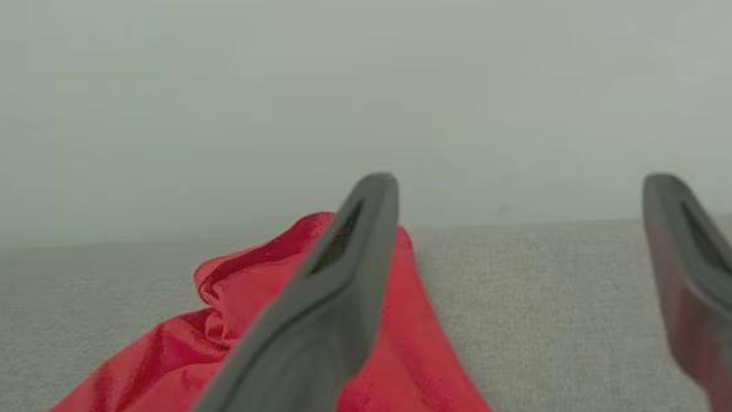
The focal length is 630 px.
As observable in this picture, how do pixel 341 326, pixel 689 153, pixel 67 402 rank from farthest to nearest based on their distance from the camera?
pixel 689 153, pixel 67 402, pixel 341 326

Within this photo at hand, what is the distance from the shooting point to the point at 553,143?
0.62 metres

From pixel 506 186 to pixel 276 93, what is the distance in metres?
0.26

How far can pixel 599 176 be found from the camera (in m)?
0.62

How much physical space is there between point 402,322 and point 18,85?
0.56 m

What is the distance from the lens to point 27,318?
0.46 meters

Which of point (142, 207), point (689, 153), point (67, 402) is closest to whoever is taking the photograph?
point (67, 402)

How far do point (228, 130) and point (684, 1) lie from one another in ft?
1.58

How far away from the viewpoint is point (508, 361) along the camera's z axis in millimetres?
333

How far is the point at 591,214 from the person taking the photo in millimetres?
647

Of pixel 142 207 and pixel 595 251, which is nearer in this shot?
pixel 595 251

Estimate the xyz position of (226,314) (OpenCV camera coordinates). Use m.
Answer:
(-0.071, 0.056, 0.357)

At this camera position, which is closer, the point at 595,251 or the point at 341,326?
the point at 341,326

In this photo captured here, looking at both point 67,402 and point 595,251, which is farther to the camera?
point 595,251

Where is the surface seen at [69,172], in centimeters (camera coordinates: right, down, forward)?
(-32.0, -4.0, 76.7)

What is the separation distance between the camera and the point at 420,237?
1.620ft

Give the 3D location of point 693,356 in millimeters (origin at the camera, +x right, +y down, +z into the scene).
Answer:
(44, 21, 79)

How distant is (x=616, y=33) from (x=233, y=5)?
1.220 feet

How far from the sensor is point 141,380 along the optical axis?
343 mm

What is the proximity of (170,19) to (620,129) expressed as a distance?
1.510 feet

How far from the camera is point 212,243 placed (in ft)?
1.78

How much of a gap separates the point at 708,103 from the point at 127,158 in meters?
0.62

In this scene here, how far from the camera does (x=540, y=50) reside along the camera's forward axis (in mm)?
575
